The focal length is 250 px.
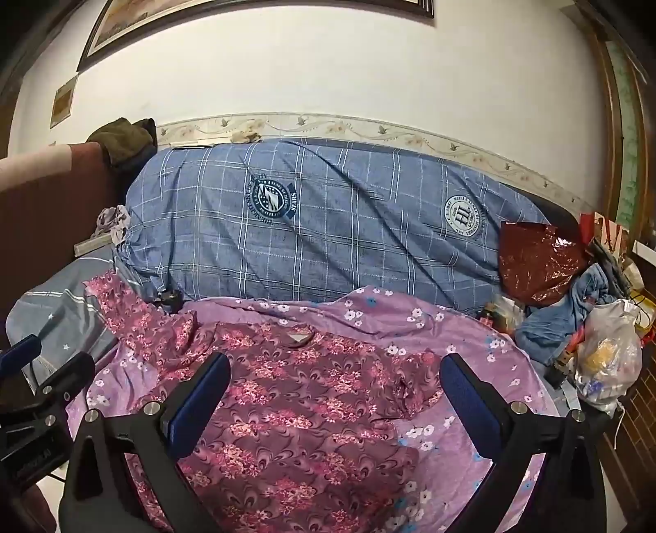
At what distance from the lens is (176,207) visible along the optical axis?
1.992ft

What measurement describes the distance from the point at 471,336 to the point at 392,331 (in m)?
0.210

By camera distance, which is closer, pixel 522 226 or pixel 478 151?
pixel 522 226

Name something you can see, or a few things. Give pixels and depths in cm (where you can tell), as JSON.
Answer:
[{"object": "purple sheet", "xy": [447, 462], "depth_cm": 28.2}, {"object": "clear bag", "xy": [610, 356]}, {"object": "blue checked quilt", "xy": [349, 237], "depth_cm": 64.4}, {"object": "red bag", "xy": [537, 261], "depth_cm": 54.7}]

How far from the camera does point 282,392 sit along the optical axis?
1.289 feet

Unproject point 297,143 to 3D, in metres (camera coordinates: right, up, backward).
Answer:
(-0.105, 0.406, -0.666)

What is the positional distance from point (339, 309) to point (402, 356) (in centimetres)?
19.3

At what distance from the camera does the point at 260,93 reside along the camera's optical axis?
2.350ft

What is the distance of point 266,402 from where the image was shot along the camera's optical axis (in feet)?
1.207

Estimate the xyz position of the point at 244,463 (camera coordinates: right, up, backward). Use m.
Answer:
(-0.123, -0.255, -0.268)

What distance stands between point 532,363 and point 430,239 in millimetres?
437

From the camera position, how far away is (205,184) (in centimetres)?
61.0

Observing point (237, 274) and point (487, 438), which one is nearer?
point (487, 438)

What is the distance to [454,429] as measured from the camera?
33.0 centimetres

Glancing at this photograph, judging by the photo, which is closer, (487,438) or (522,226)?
(487,438)

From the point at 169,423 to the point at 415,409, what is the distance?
1.307 feet

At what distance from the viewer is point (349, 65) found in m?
0.686

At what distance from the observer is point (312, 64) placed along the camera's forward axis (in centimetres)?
68.0
